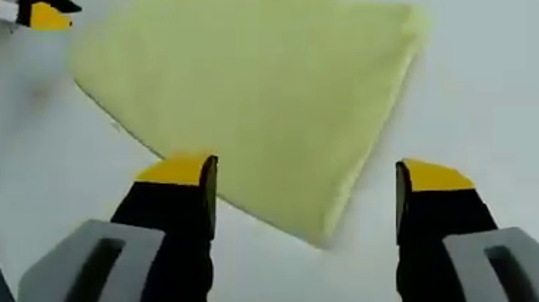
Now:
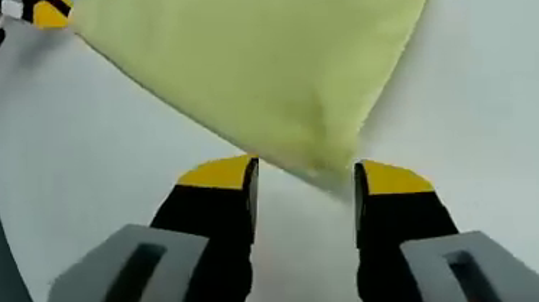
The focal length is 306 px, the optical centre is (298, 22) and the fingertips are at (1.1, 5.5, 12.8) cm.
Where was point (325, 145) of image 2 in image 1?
[310, 215]
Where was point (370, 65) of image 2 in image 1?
[349, 148]
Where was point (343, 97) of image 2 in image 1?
[325, 175]
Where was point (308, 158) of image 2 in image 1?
[296, 223]
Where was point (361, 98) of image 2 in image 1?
[342, 177]
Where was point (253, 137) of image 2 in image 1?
[243, 198]
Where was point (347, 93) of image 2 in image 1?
[329, 172]
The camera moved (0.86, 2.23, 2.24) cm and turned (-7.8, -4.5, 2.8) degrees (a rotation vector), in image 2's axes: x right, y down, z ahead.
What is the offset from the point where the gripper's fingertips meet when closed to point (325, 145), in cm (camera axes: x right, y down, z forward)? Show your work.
Match in image 1: (310, 215)
Lens distortion: too large to triangulate
Depth ≈ 13.5 cm
Right of the camera ≈ 1.2 cm
Down from the camera ≈ 5.8 cm
Offset = (right, down, depth) - fingertips = (1.2, 5.8, 13.5) - (1.1, 5.5, 12.8) = (0.1, 0.3, 0.7) cm
Would closing now pinch that exact spot? maybe
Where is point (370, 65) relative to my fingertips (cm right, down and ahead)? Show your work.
Match in image 1: (349, 148)
Lens distortion: too large to triangulate
Depth ≈ 15.5 cm
Right of the camera = (x - centre x) · depth / focal length = (370 - 298) · 15.5 / 306 = 3.6 cm
Down from the camera = (y - centre y) · depth / focal length = (65 - 22) · 15.5 / 306 = 2.2 cm
Offset = (right, down, depth) - fingertips = (3.6, 2.2, 15.5) - (1.1, 5.5, 12.8) = (2.5, -3.3, 2.7) cm
Would closing now pinch that exact spot? no
